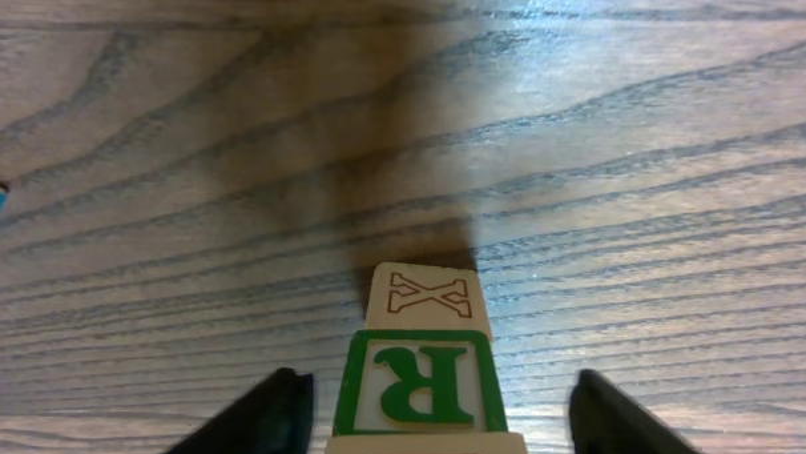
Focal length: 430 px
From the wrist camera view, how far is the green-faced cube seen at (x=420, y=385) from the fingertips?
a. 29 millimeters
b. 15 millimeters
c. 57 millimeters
b.

